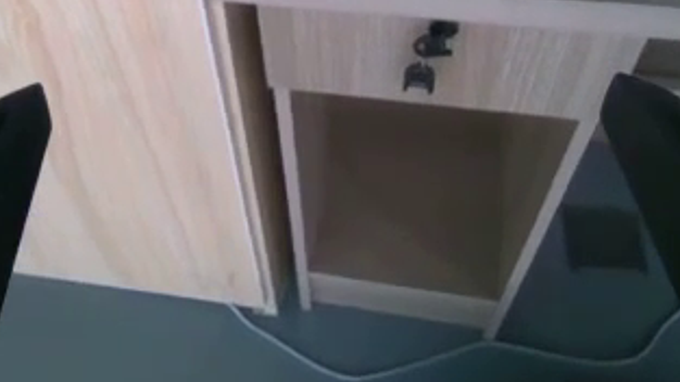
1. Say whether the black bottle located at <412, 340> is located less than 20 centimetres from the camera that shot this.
Not visible
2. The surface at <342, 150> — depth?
Approximately 96.4 centimetres
